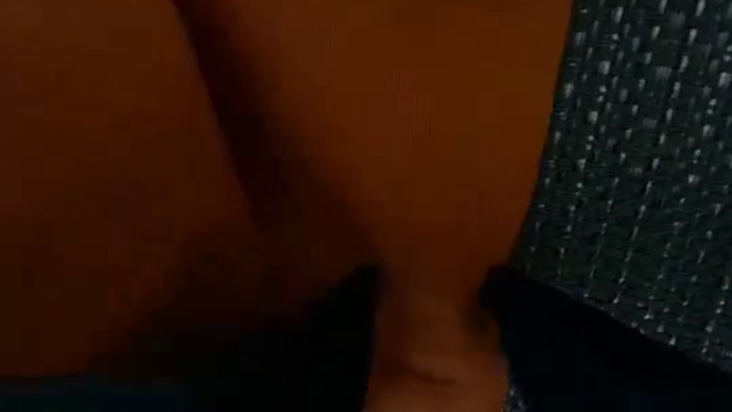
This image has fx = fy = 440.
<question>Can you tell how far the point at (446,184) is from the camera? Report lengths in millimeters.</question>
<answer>101 mm</answer>
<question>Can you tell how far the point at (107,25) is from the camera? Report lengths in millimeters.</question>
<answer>87 mm</answer>
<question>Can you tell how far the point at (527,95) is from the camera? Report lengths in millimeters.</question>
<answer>93 mm</answer>
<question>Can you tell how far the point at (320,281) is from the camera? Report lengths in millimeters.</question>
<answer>113 mm</answer>
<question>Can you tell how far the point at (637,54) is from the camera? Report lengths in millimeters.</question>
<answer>86 mm</answer>
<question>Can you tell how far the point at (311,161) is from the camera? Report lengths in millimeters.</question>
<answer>103 mm</answer>
